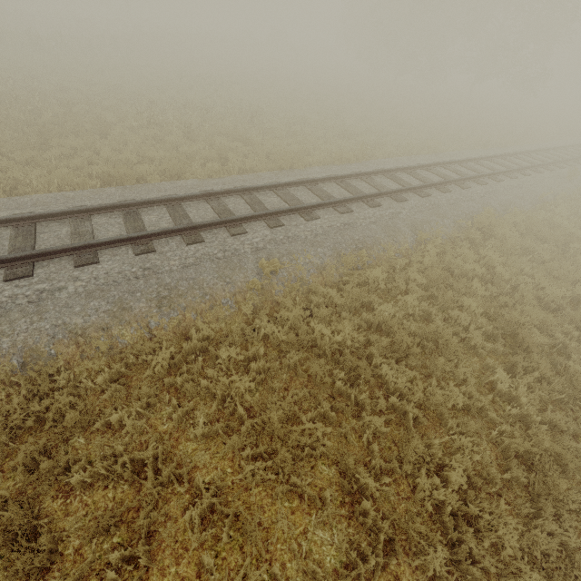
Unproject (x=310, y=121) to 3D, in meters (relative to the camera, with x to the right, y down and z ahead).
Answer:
(1.24, -10.75, 18.44)

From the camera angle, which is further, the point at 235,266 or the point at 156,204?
the point at 156,204

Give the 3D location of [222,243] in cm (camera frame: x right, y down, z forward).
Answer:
(-160, -111, 689)

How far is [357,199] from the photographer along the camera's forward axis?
924 cm

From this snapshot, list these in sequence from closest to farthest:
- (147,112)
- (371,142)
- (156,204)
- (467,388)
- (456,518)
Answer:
1. (456,518)
2. (467,388)
3. (156,204)
4. (147,112)
5. (371,142)

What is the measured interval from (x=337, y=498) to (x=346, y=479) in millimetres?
288

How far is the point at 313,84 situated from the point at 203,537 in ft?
112

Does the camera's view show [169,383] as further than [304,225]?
No

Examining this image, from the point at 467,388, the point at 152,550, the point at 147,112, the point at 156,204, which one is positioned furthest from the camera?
the point at 147,112

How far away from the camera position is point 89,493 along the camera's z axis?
12.3ft

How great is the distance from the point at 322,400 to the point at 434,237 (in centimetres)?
671

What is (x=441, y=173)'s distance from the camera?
12172mm

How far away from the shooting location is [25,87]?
52.5 ft

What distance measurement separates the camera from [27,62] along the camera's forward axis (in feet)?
64.8

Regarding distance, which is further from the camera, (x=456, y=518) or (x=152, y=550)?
(x=456, y=518)

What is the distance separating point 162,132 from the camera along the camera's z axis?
503 inches

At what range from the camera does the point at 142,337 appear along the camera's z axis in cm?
528

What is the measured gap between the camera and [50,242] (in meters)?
6.18

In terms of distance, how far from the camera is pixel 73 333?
4.89m

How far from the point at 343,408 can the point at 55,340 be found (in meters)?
4.91

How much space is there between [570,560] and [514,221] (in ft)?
34.1

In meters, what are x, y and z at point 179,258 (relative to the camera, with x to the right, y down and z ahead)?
(-2.44, -0.71, 6.37)
